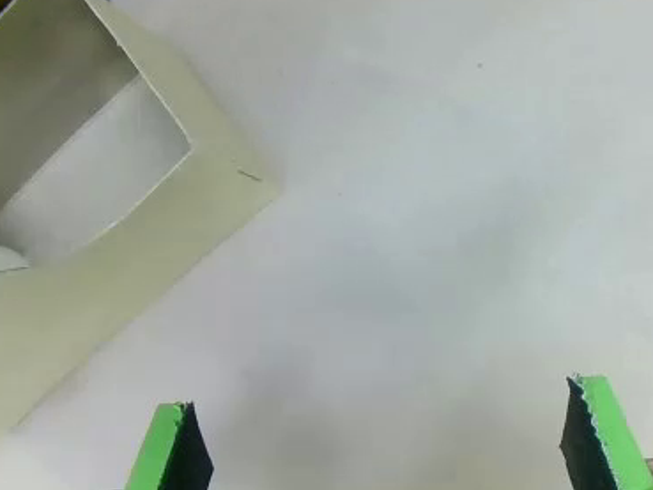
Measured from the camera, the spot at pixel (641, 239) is 23 cm away.
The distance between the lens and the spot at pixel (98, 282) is 22 cm.
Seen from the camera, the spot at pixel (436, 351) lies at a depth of 24 cm.
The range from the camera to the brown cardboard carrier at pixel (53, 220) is 28 cm.
